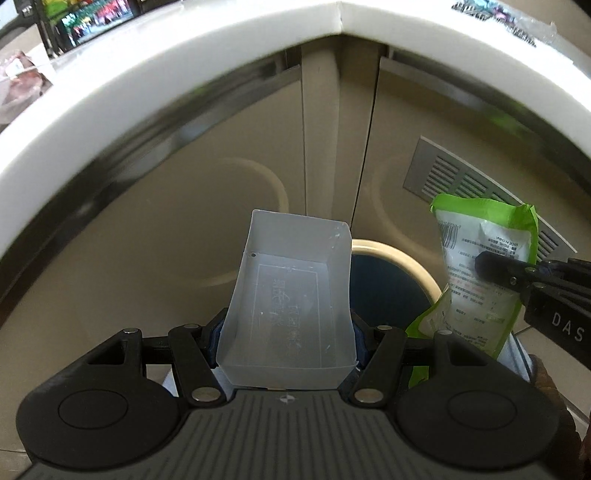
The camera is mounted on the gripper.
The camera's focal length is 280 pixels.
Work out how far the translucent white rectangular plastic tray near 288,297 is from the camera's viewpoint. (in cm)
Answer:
16.5
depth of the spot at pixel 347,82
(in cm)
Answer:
28.3
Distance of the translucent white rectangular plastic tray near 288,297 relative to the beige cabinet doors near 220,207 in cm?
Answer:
13.2
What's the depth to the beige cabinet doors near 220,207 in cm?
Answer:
25.7
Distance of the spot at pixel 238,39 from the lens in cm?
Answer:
15.1
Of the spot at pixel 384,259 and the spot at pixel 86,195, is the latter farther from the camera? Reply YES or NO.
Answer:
NO
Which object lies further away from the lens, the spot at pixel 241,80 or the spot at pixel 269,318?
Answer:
spot at pixel 241,80
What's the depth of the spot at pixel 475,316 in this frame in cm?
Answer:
16.3
